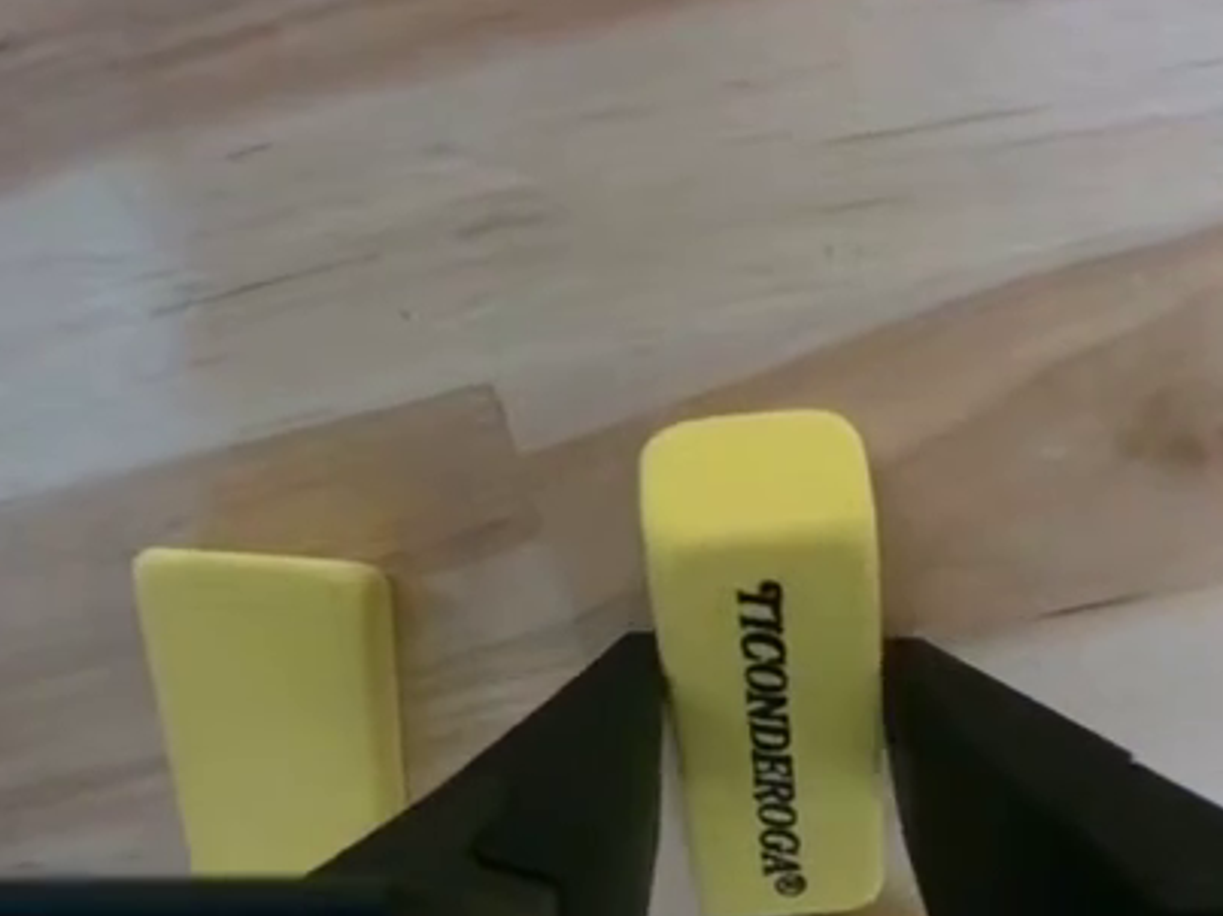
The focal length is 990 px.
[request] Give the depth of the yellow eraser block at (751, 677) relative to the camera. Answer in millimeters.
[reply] 98mm
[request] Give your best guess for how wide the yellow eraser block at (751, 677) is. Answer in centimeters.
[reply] 2.1cm
